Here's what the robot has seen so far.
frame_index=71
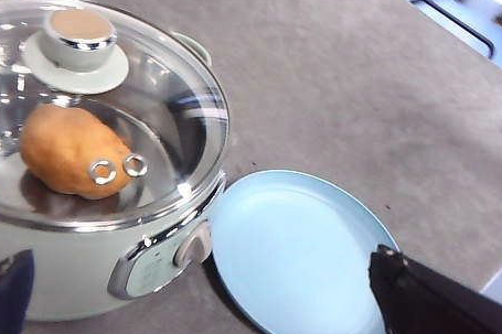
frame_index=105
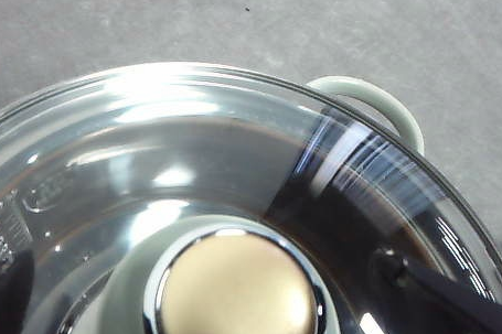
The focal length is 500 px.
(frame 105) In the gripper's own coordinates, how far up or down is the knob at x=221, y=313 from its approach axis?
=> down by 0.006 m
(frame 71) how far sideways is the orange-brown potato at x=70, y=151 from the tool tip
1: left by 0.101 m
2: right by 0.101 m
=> 1
